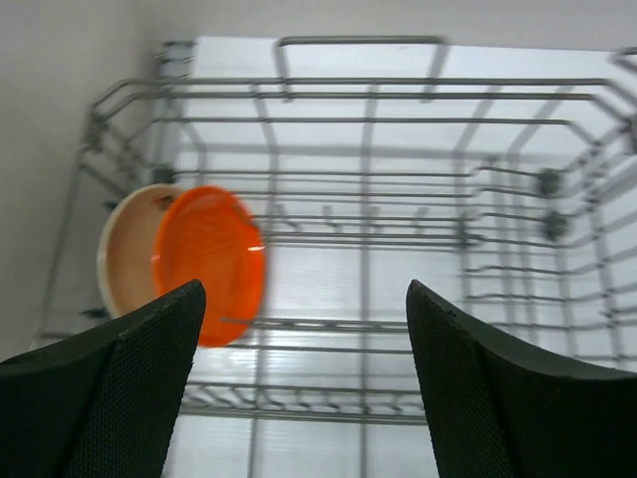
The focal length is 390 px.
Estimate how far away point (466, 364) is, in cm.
8.6
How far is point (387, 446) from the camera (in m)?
0.40
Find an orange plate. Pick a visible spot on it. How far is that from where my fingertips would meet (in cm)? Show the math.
Where the fingertips would meet: pixel (302, 286), depth ~ 14.9 cm
Orange plate: pixel (209, 241), depth ~ 37.5 cm
Ahead = object depth - fingertip depth = 37.5 - 14.9 = 22.6 cm
Right of the fingertips ~ -9.9 cm
Down from the fingertips ~ -1.8 cm
Straight-line distance = sqrt(ahead**2 + right**2 + down**2) = sqrt(22.6**2 + (-9.9)**2 + (-1.8)**2) = 24.7 cm
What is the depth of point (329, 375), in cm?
41.6
